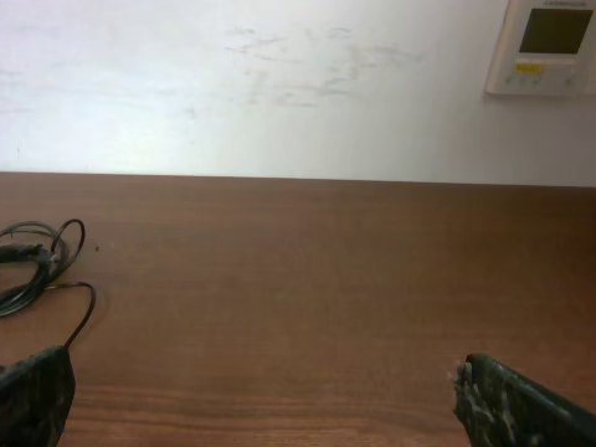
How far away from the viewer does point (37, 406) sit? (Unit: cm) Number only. 7.7
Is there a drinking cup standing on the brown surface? No, there isn't.
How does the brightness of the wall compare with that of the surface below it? The wall is much brighter, while the surface below it is fairly dark.
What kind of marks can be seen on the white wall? It has faint greyish scuffs and streaks.
